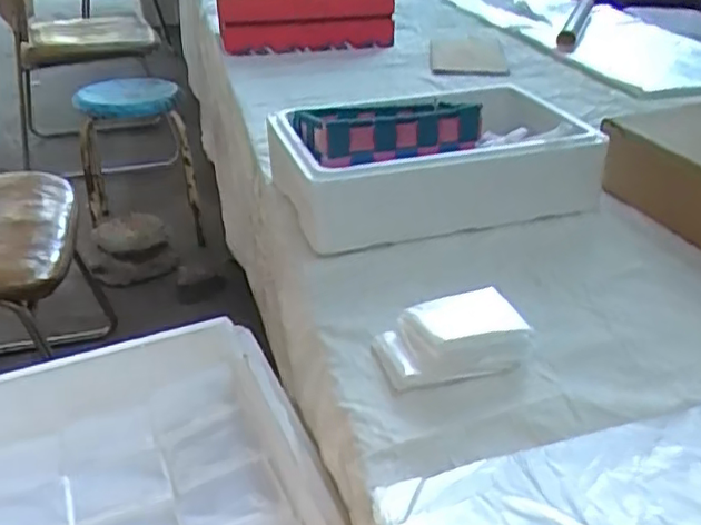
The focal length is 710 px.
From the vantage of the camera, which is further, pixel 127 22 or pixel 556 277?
pixel 127 22

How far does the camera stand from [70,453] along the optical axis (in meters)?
0.648

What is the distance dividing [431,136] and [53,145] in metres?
1.989

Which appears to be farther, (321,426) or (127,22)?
(127,22)

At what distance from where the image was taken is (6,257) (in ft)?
3.491

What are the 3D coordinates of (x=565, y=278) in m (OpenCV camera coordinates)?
(0.196, 0.015, 0.650)

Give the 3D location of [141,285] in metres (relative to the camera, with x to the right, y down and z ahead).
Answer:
(-0.479, 0.052, 1.642)

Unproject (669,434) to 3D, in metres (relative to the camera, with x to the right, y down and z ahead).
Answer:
(0.212, 0.114, 0.475)

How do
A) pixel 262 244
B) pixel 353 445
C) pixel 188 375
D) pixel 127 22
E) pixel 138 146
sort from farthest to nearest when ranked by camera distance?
pixel 138 146, pixel 127 22, pixel 262 244, pixel 188 375, pixel 353 445

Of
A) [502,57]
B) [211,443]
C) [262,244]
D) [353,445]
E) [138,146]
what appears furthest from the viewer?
[138,146]

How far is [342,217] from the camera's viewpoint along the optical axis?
682 millimetres

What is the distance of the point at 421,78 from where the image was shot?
1.173m

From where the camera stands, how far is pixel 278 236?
0.811 m

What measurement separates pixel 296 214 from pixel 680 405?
0.412 m

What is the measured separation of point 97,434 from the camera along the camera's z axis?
0.661 metres

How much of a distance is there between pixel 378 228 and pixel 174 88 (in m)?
1.232

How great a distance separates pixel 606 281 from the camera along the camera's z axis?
0.646m

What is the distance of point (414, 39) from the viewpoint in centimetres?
131.6

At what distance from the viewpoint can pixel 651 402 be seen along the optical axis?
0.510 meters

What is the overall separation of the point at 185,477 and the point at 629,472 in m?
0.365

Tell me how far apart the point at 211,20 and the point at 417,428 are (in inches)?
55.77

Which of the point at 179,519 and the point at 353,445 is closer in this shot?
the point at 353,445

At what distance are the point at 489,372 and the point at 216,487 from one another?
251 millimetres
